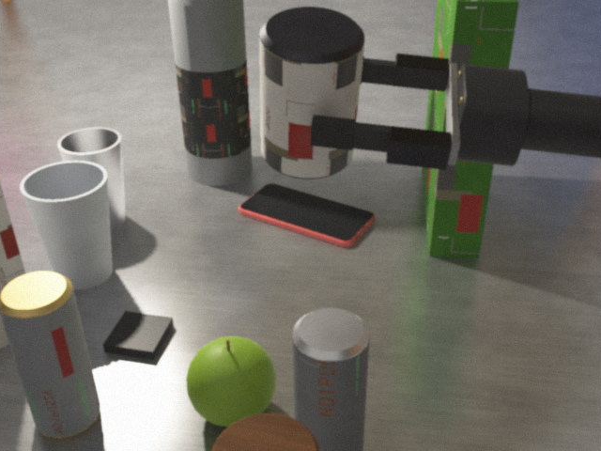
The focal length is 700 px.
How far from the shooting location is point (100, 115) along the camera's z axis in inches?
43.77

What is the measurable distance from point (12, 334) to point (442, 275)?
1.419 feet

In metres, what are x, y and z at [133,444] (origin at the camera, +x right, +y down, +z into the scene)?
(-0.134, 0.176, 0.566)

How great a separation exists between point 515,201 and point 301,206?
0.27 m

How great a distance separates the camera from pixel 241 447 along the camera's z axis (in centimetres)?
38.3

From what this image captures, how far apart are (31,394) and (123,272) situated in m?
0.23

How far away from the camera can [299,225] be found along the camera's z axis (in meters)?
0.82

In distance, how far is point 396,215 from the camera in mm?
852

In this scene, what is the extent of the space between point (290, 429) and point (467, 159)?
238mm

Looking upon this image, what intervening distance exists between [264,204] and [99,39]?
75.4 centimetres

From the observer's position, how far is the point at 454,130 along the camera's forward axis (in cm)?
48.5

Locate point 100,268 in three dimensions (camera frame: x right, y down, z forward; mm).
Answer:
(-208, 45, 735)

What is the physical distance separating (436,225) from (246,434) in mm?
422

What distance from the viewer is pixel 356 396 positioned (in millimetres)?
487

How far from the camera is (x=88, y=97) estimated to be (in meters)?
1.17

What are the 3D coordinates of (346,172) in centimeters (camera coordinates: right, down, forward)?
(6.2, -7.2, 94.6)

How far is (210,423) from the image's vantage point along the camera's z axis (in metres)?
0.58

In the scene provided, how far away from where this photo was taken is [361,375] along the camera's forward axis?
479 millimetres
